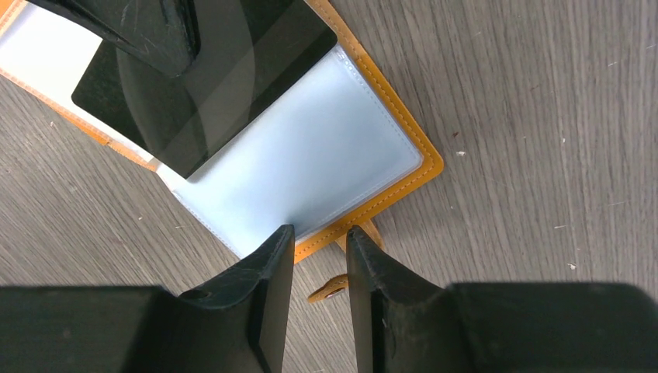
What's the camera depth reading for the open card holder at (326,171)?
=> 134 mm.
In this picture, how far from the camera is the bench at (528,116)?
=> 135 mm.
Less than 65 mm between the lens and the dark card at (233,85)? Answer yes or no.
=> No.
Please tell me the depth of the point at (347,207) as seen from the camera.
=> 140 mm.
